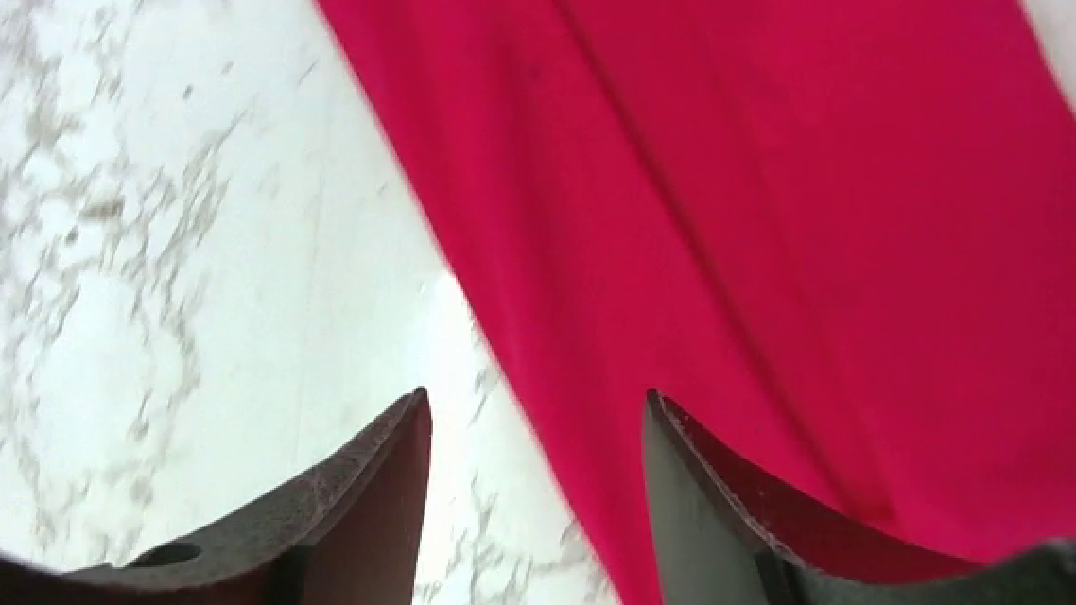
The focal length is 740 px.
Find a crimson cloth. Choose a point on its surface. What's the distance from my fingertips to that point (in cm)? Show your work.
Where the fingertips would meet: at (533, 413), depth ≈ 14.9 cm
Crimson cloth: at (746, 155), depth ≈ 27.6 cm
Ahead = object depth - fingertip depth = 27.6 - 14.9 = 12.7 cm
Right of the fingertips ≈ 7.8 cm
Down from the fingertips ≈ -7.8 cm
Total distance = √(ahead² + right² + down²) = √(12.7² + 7.8² + (-7.8)²) = 16.8 cm
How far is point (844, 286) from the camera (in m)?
0.269
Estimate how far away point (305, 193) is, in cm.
32.3
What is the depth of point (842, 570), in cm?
6.4
